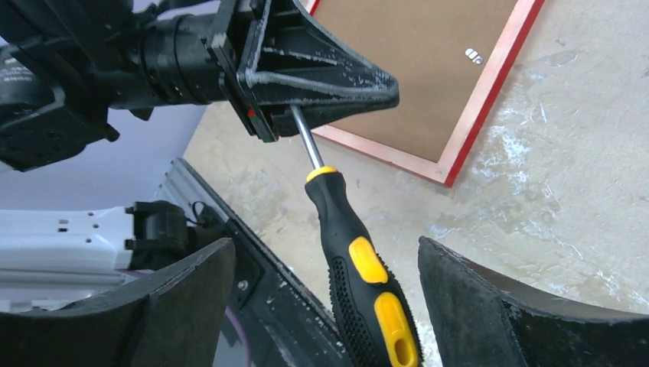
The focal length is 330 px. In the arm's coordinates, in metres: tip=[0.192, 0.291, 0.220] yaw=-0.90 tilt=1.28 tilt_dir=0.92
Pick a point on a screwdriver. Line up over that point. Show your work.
Screwdriver: pixel (373, 315)
Spot straight below the gripper: (326, 246)
Error right in the picture: about 0.026 m
Error up in the picture: about -0.030 m
Picture right, in the arm's axes = (cos(yaw), sin(yaw)) = (cos(-0.90), sin(-0.90)) = (0.622, -0.783)
Picture up, in the arm's axes = (-sin(yaw), cos(yaw)) = (0.783, 0.622)
Move = error right * picture right + error up * picture up = 0.026 * (0.622, -0.783) + (-0.030) * (0.783, 0.622) = (-0.007, -0.039) m
Goal = tip + move = (0.192, 0.291) + (-0.007, -0.039) = (0.185, 0.252) m
Length of the move = sqrt((-0.007)^2 + (-0.039)^2) = 0.040 m
Lined up already (within 0.02 m)? 0.040 >= 0.02, so no
